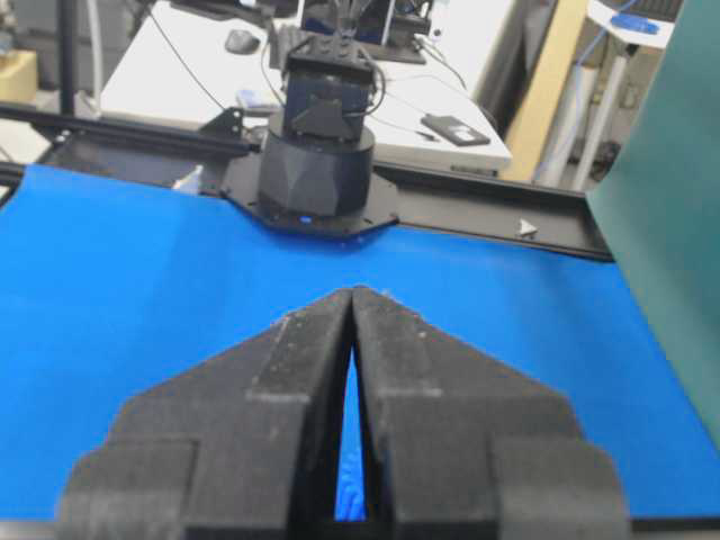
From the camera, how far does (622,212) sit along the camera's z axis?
75.6cm

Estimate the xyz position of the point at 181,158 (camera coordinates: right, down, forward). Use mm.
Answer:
(-217, -153, 912)

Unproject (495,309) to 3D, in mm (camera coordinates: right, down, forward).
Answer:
(138, 29, 722)

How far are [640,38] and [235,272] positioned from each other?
1923 millimetres

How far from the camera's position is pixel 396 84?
1.36 metres

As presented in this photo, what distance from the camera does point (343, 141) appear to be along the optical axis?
0.74 m

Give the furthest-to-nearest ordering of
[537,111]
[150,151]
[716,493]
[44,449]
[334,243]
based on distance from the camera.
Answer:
[537,111]
[150,151]
[334,243]
[716,493]
[44,449]

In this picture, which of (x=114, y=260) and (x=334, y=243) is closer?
(x=114, y=260)

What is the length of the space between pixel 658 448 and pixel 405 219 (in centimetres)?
39.4

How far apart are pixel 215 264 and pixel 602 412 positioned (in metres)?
0.38

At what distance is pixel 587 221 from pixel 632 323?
24.3 centimetres

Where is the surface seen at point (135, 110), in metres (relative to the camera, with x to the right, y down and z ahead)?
(-0.308, -0.238, 1.025)

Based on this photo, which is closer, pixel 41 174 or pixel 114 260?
pixel 114 260

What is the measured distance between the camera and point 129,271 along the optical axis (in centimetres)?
66.7

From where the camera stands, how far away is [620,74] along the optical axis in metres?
2.43

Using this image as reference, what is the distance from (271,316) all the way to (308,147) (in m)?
0.18

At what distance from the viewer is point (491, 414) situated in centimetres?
8.1

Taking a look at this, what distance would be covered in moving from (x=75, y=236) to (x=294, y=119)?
23.8 cm

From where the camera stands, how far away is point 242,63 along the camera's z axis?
130.3 centimetres

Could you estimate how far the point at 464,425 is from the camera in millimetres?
80

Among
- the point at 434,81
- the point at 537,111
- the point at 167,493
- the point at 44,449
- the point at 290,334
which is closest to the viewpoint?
the point at 167,493

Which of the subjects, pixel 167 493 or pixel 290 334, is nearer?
pixel 167 493

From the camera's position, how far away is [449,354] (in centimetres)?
10.2
